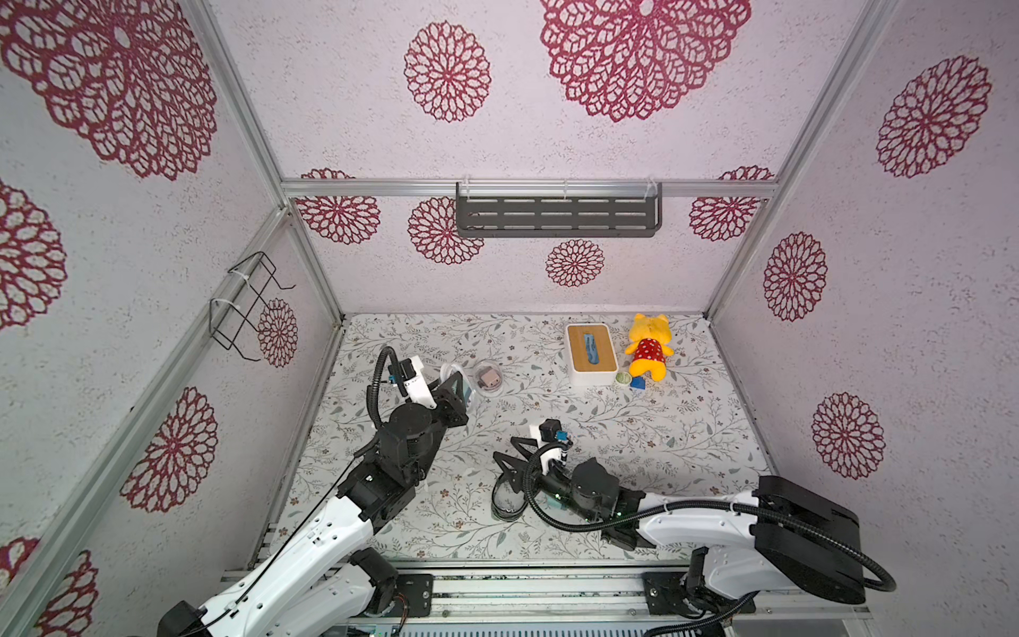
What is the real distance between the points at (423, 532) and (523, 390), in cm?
42.1
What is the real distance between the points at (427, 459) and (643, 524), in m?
0.333
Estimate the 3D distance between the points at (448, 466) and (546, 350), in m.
0.437
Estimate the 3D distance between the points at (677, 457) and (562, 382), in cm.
33.7
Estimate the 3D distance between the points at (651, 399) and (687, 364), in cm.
17.9
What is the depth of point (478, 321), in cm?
122.7
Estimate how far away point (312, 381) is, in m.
1.140
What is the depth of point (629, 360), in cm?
111.6
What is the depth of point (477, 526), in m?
0.840
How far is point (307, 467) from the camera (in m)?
0.923
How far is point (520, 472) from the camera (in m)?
0.667
